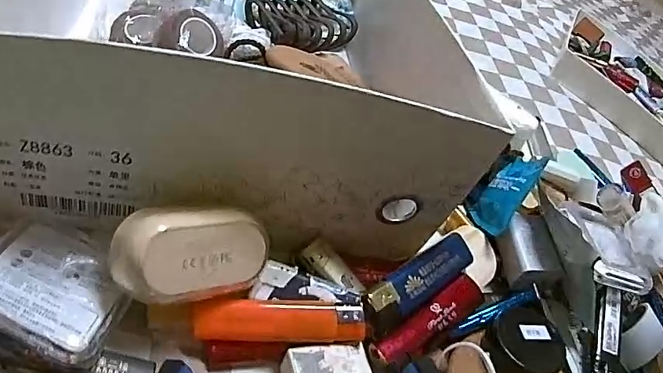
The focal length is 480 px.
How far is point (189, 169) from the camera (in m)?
0.21
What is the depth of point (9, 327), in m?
0.18
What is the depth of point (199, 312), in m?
0.22
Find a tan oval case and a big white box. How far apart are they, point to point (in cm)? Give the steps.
Tan oval case: pixel (188, 255), depth ≈ 19.9 cm
Big white box: pixel (237, 134), depth ≈ 20.1 cm
Difference across the image ≈ 5.5 cm
Depth difference = 20.1 - 19.9 = 0.2 cm
Straight-line distance = √(difference across the image² + depth difference²) = √(5.5² + 0.2²) = 5.5 cm
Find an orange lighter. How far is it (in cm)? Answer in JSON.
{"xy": [279, 320], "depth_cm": 22.1}
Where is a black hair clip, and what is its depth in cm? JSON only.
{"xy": [298, 23], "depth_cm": 36.0}
